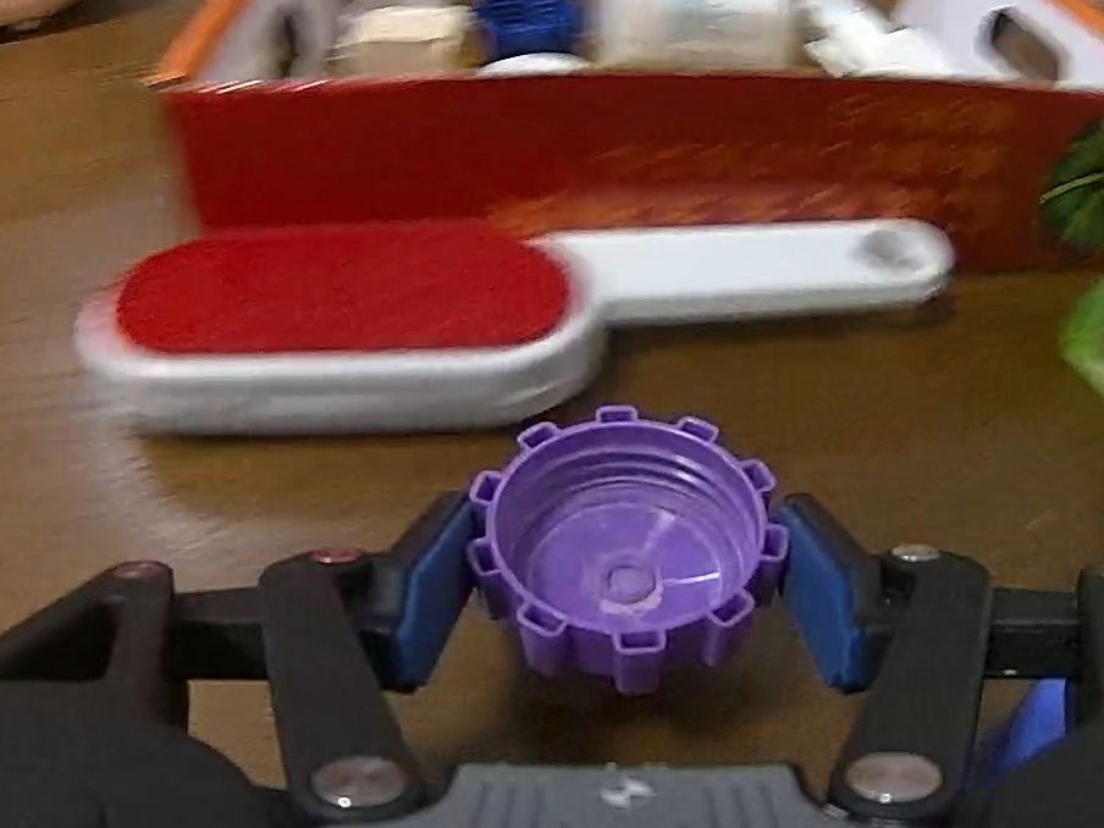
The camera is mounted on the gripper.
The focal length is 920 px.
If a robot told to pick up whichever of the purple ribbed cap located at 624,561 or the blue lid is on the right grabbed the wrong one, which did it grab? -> the purple ribbed cap
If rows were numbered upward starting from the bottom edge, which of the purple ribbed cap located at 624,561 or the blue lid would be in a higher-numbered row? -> the purple ribbed cap
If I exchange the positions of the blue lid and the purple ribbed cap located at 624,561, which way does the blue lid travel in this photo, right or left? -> left
